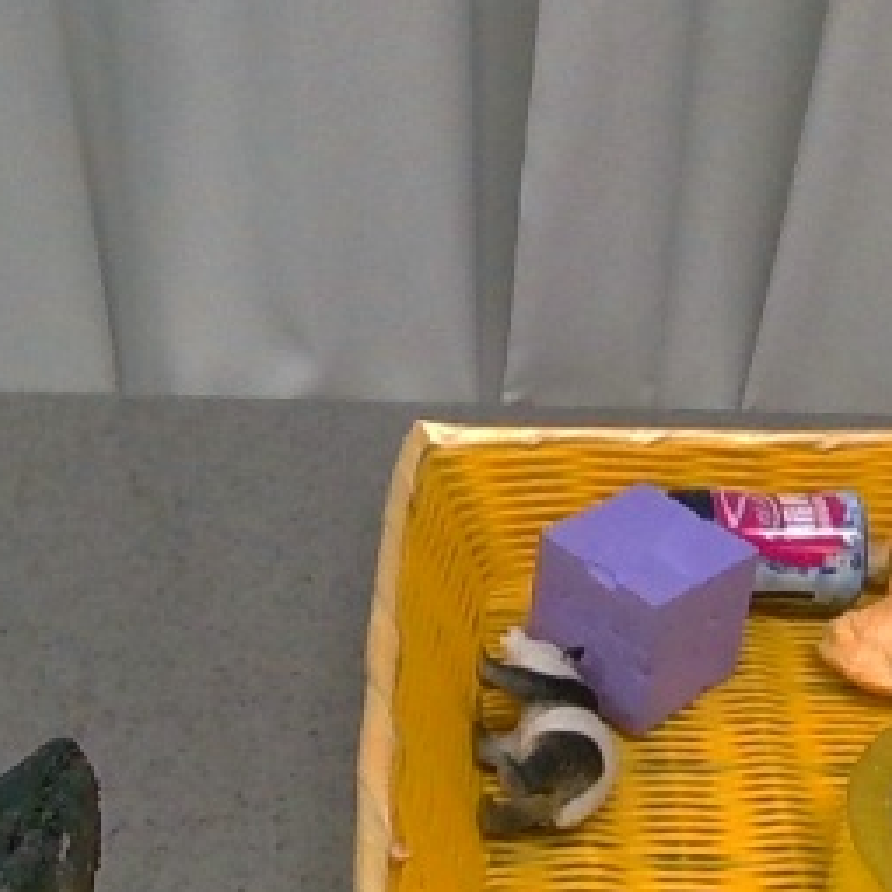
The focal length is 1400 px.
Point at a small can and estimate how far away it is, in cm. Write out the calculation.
Location: (809, 536)
Edge pixels: (767, 494), (767, 599)
Span in the image = 599 - 494 = 105 px
True span ≈ 4.2 cm
Distance = focal length × true span / span in the image = 1400 × 4.2 / 105 = 56.0 cm
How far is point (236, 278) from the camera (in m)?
0.689
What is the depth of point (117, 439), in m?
0.671
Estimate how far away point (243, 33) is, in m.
0.623
